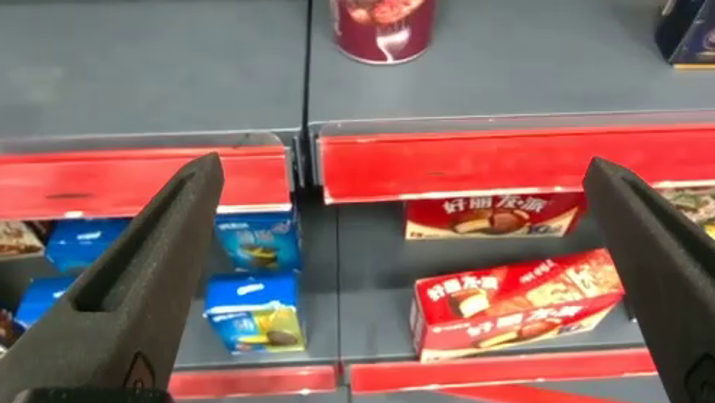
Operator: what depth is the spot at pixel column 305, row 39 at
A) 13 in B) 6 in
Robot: A
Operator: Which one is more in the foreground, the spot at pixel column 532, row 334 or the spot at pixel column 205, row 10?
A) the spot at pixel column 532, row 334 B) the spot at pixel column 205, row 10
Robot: B
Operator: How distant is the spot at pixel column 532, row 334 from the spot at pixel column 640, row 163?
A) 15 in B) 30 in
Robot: A
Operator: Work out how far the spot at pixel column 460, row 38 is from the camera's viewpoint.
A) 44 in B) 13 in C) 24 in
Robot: B
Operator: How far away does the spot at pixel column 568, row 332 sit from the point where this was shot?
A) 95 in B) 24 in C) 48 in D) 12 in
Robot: B
